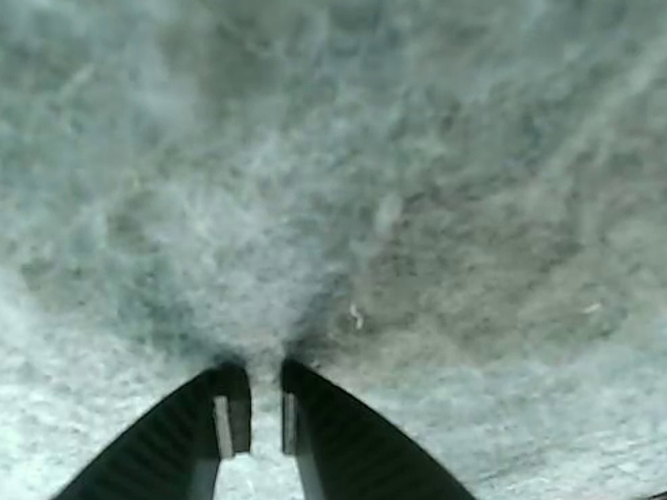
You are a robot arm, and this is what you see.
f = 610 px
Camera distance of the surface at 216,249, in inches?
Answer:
4.0
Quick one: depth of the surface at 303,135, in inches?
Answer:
3.4
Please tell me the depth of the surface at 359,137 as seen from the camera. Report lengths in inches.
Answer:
3.4
